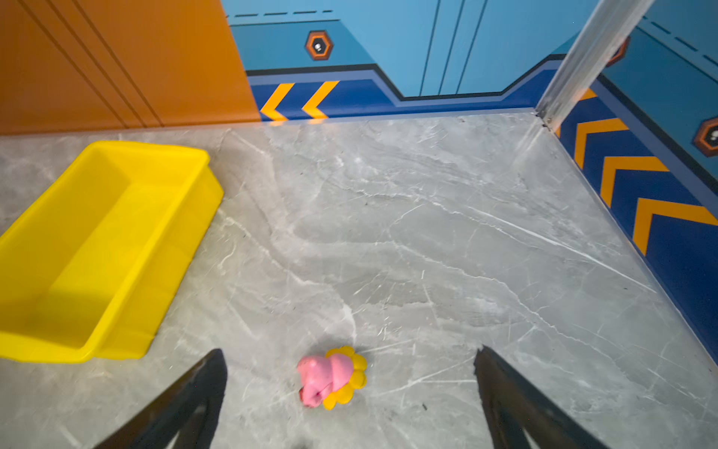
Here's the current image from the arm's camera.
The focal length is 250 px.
What depth does the camera see the bin located at (97, 240) at? Tell me briefly. Around 353 mm.
Tell me the distance from the viewpoint to the spot at (433, 292). Tell me briefly. Close to 310 mm.
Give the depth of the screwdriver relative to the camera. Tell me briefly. I can't find the screwdriver in this picture.
